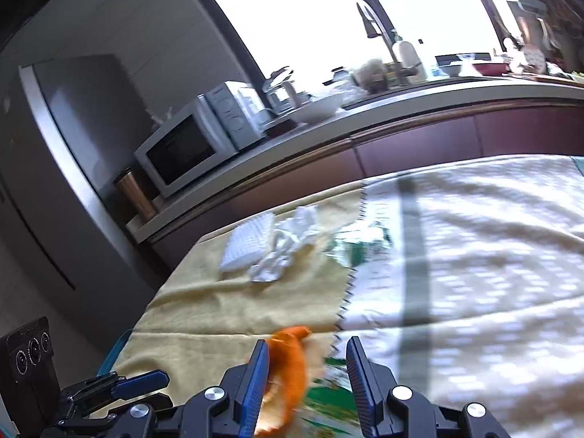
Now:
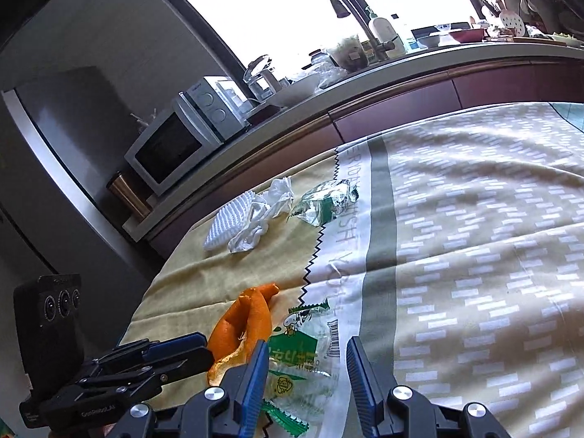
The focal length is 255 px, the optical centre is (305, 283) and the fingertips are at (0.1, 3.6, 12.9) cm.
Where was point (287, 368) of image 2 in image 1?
[328, 421]
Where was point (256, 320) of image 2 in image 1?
[296, 370]
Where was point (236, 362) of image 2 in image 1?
[269, 406]
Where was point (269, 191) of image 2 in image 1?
[293, 218]
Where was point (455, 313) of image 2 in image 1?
[482, 377]
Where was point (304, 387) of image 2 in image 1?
out of view
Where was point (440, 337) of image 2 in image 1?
[469, 400]
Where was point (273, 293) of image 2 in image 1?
[303, 336]
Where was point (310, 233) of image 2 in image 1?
[340, 274]
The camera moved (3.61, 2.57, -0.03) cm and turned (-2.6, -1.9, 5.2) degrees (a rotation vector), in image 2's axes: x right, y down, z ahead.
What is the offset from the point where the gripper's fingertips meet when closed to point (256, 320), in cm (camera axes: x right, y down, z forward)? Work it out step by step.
Same point in image 1: (296, 370)
Lens distortion: small
Corrected for the turn = (296, 370) rotated by (2.6, 1.9, -5.2) degrees = (312, 357)
Parallax in x = 312 − 256 = 56 px
Pixels from centre = 312 − 305 = 7 px
Depth = (focal length × move right − pixels from centre × move ahead) / parallax = (255 × 3.61 − 7 × (-0.03)) / 56 = (920.55 − (-0.21)) / 56 = 920.76 / 56 = 16.4 cm
Right of the camera = (x − centre x) × depth / focal length = (256 − 305) × 16.4 / 255 = -3.2 cm
Down from the camera = (y − centre y) × depth / focal length = (320 − 283) × 16.4 / 255 = 2.4 cm
Offset = (right, down, depth) − fingertips = (-3.2, 2.4, 16.4) − (0.1, 3.6, 12.9) = (-3.3, -1.2, 3.5) cm
Is that point where the fingertips would close? no
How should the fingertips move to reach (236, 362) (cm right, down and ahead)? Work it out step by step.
Same point in image 1: (269, 406)
Lens distortion: noticeable, but triangulation still works here
Corrected for the turn = (269, 406) rotated by (2.6, 1.9, -5.2) degrees = (289, 394)
Parallax in x = 289 − 236 = 53 px
Pixels from centre = 289 − 305 = -16 px
Depth = (focal length × move right − pixels from centre × move ahead) / parallax = (255 × 3.61 − (-16) × (-0.03)) / 53 = (920.55 − 0.48) / 53 = 920.07 / 53 = 17.4 cm
Right of the camera ≈ -5.0 cm
Down from the camera ≈ 5.7 cm
Offset = (right, down, depth) − fingertips = (-5.0, 5.7, 17.4) − (0.1, 3.6, 12.9) = (-5.1, 2.1, 4.5) cm
Is that point where the fingertips would close? no
